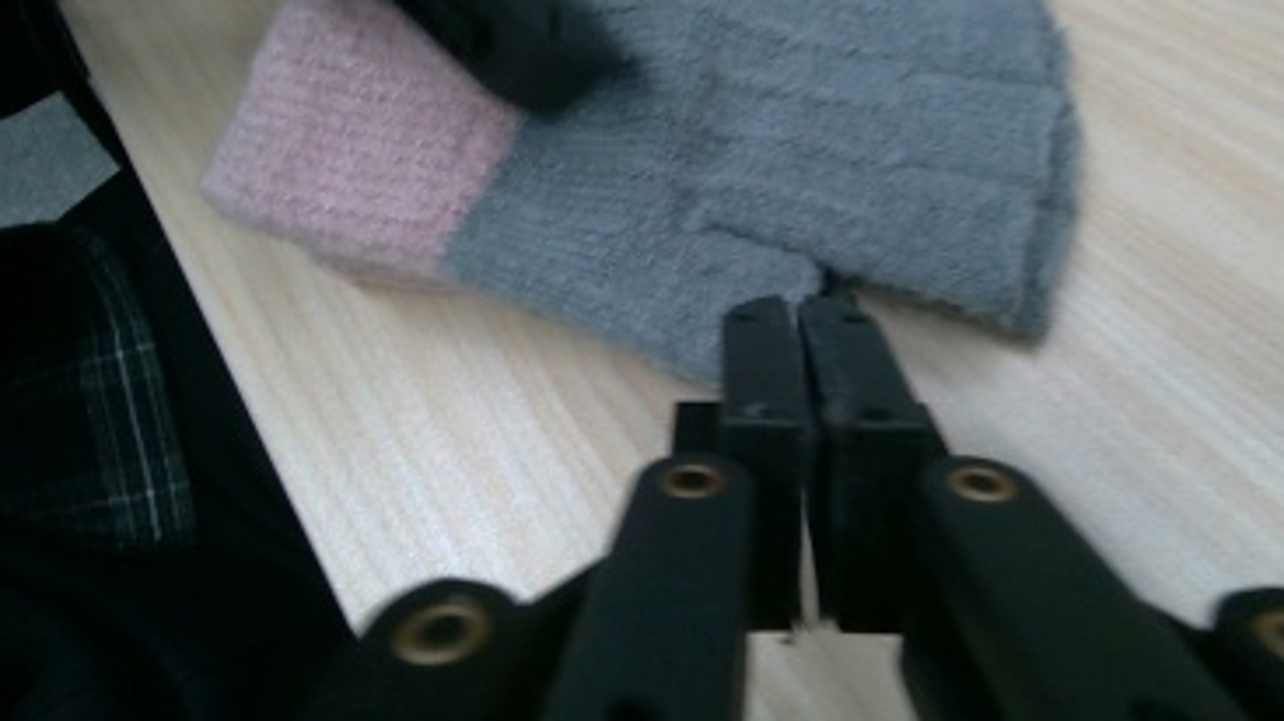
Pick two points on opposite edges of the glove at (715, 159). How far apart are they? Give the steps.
Actual size ≈ 17.0 cm
Edge pixels: (207, 178), (1078, 147)
Size in pixels = √((1078 - 207)² + (178 - 147)²) = 872 px
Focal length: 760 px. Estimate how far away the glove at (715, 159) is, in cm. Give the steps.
Depth = focal length · actual size / size in pixels = 760 · 17.0 / 872 = 14.8 cm
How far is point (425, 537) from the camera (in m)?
0.144
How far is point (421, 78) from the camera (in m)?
0.146
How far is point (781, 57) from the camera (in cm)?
15.6
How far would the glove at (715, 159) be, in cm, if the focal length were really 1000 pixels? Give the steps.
Depth = focal length · actual size / size in pixels = 1000 · 17.0 / 872 = 19.5 cm
